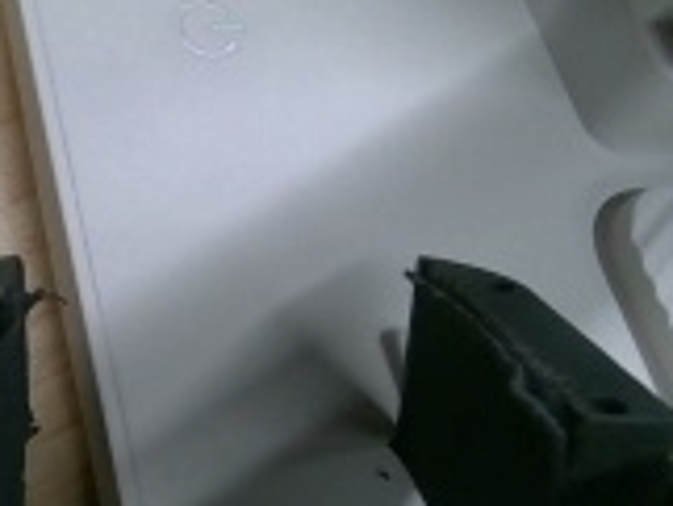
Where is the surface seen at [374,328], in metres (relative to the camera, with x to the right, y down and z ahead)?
(0.004, 0.009, 0.116)

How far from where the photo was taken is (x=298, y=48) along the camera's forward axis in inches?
5.45

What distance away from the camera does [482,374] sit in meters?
0.09

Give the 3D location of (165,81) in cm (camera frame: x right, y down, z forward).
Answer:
(-2.3, -2.3, 12.0)

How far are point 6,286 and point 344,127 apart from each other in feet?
0.21

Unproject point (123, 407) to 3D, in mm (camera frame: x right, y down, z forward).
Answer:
(-22, 16, 93)

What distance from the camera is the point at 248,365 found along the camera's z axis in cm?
10.2

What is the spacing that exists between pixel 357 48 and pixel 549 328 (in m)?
0.07

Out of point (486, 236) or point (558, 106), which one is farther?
point (558, 106)

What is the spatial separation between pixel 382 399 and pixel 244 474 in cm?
2.1

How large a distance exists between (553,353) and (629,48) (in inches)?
3.49

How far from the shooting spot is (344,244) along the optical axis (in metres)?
0.12

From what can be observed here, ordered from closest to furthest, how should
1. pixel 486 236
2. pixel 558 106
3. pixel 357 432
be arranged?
1. pixel 357 432
2. pixel 486 236
3. pixel 558 106

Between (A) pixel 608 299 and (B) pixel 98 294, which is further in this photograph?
(A) pixel 608 299

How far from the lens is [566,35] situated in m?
0.17

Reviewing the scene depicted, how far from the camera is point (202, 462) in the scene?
9.5 centimetres

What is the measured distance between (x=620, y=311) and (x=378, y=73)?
0.164ft

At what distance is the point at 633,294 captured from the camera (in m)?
0.15

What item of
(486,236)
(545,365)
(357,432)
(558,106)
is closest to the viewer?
(545,365)

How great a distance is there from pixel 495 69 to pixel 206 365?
0.280 feet

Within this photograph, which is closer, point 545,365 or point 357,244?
point 545,365

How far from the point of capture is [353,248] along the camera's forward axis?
12.2 cm

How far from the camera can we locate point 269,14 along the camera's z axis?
5.47 inches
